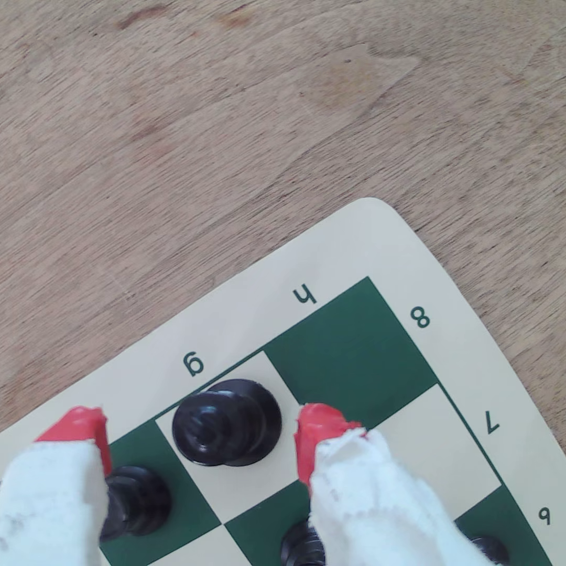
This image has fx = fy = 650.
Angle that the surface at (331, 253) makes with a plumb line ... 90 deg
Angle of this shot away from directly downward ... 13 deg
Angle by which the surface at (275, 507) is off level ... 0 deg
